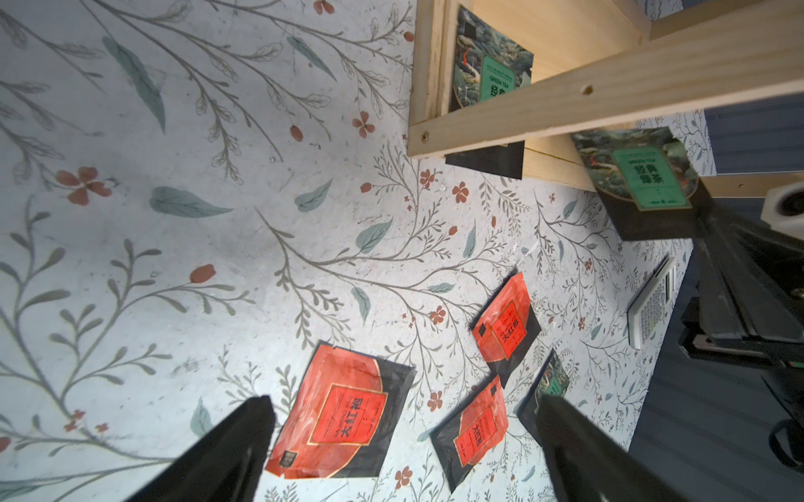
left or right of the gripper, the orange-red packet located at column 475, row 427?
Right

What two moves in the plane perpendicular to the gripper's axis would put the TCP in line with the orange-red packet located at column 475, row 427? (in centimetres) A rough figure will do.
Right 7 centimetres, down 18 centimetres

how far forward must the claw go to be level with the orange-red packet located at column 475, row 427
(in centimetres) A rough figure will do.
Around 11 centimetres

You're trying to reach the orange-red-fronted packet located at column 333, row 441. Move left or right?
Left

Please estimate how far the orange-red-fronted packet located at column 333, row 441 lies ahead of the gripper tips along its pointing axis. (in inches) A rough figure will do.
Around 2 inches

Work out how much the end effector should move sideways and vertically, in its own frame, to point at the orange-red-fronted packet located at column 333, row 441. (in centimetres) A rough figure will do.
Left 5 centimetres, down 11 centimetres

